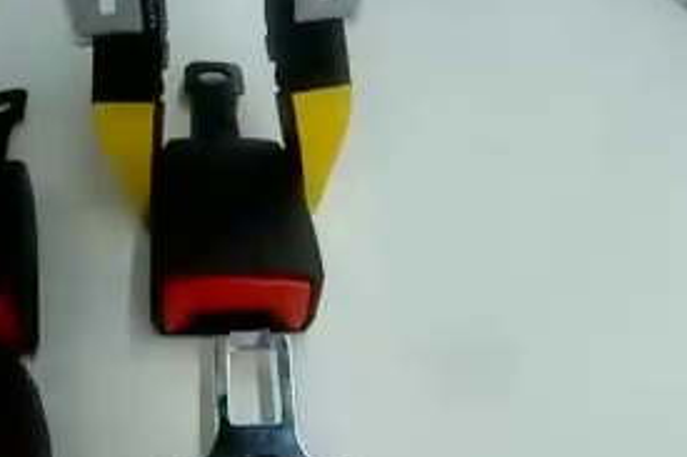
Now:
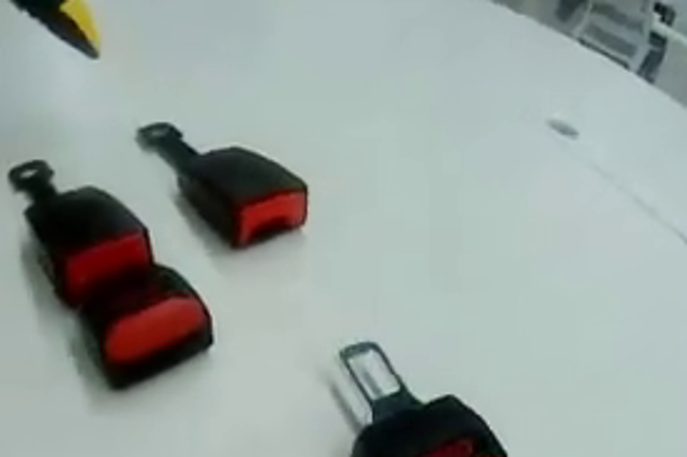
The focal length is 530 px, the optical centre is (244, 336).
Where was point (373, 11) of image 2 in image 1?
out of view
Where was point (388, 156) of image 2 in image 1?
[541, 205]
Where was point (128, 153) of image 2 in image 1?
hidden
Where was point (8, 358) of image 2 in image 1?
out of view
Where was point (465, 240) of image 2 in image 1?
[608, 404]
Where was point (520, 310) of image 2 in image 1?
out of view
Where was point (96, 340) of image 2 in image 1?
out of view
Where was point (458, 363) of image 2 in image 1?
out of view
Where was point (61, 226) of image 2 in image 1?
out of view
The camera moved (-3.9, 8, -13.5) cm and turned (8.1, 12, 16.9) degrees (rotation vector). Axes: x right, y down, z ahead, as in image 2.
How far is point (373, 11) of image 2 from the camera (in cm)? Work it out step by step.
Same point in image 1: out of view, so can't triangulate
Estimated depth ≈ 64.1 cm
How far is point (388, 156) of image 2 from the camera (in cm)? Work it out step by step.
Same point in image 1: (541, 205)
Lens distortion: too large to triangulate
Estimated depth ≈ 38.6 cm
